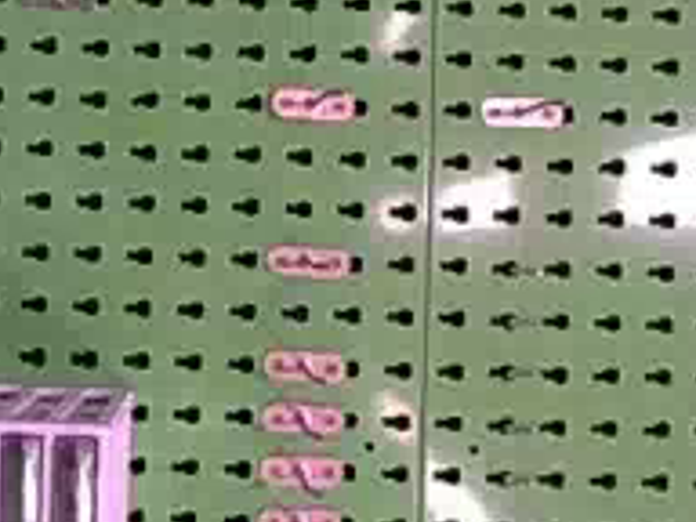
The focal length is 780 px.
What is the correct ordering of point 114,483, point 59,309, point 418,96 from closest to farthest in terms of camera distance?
point 114,483 → point 59,309 → point 418,96

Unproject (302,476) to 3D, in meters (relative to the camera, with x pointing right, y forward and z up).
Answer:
(-0.046, 0.756, -0.204)

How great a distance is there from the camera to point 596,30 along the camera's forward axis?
787 mm

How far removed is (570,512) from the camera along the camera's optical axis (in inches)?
31.44

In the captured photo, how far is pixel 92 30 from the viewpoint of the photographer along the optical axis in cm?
70.7

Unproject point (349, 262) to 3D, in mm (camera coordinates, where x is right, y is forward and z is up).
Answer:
(-1, 786, -1)

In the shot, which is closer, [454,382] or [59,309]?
[59,309]

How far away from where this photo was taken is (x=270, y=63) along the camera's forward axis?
0.737m

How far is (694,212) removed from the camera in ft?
2.653

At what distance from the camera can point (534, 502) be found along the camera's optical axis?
79.2 cm

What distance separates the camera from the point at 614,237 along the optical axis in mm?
796

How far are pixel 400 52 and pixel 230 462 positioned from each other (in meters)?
0.430

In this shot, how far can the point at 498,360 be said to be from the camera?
0.781m

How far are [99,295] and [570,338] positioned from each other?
44.8cm

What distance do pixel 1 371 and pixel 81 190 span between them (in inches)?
7.42

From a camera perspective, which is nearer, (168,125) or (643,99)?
(168,125)

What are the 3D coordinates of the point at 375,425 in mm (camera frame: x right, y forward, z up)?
(22, 764, -155)

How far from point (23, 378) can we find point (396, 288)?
365mm

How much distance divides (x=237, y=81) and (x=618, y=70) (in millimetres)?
373

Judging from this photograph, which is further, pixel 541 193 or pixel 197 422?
pixel 541 193

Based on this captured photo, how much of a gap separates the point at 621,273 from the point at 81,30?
565 mm

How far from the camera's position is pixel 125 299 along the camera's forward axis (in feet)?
2.364

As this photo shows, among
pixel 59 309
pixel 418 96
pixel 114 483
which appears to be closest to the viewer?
pixel 114 483
